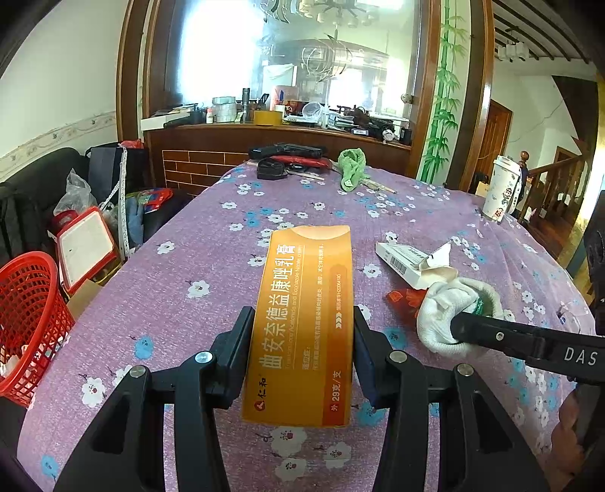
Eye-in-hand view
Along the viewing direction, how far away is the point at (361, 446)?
~0.110 metres
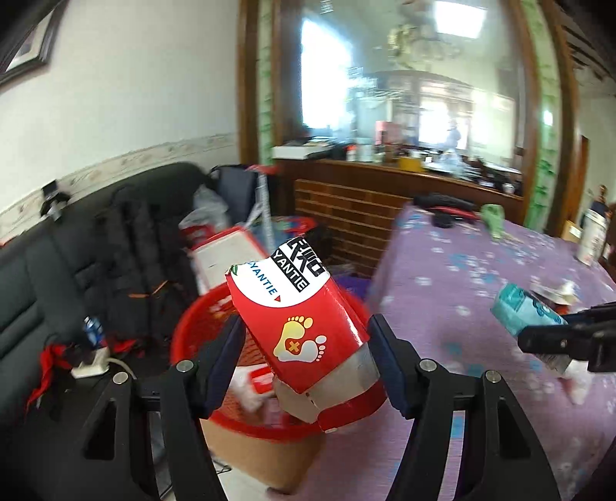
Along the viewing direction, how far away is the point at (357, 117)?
~1.041 metres
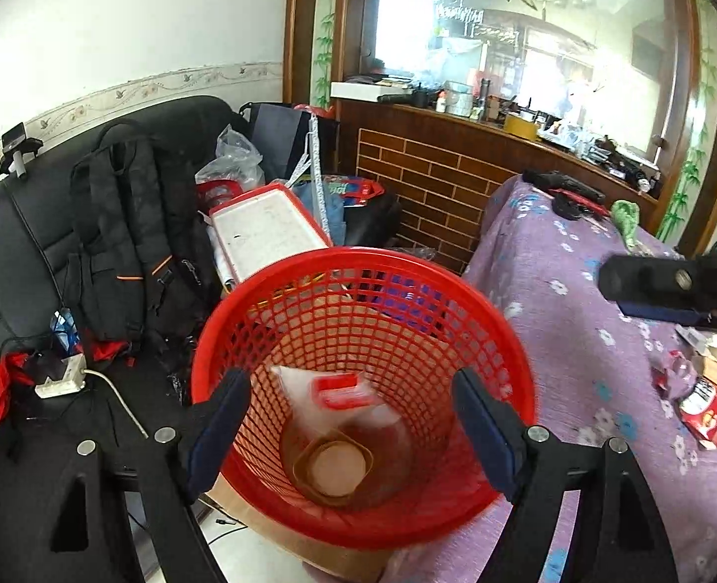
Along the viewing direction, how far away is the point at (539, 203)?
~0.496 metres
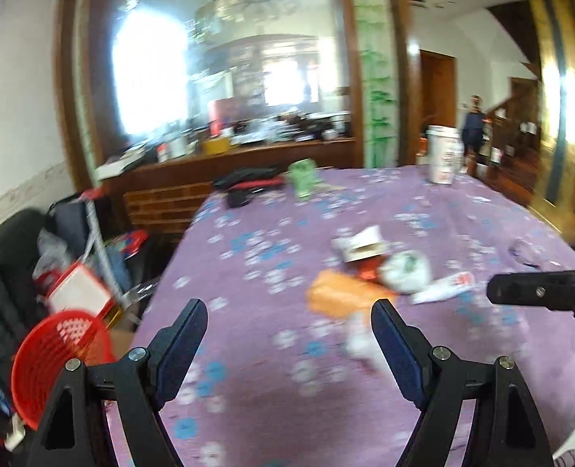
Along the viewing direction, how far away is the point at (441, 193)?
~0.602 metres
